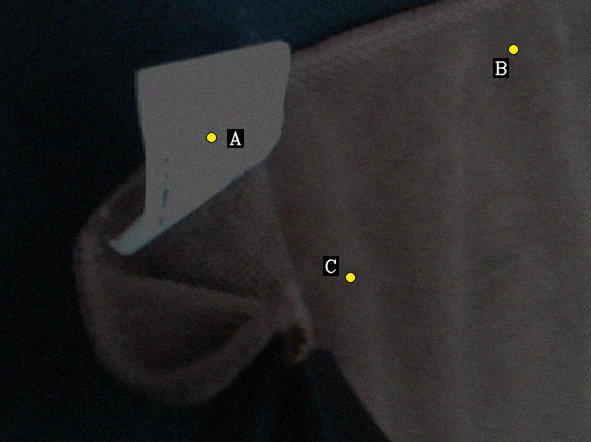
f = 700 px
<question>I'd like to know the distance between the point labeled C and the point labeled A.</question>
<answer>1.7 inches</answer>
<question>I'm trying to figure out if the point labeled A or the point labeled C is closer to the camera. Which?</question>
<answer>The point labeled A</answer>
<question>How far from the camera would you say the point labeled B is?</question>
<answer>6.1 inches</answer>
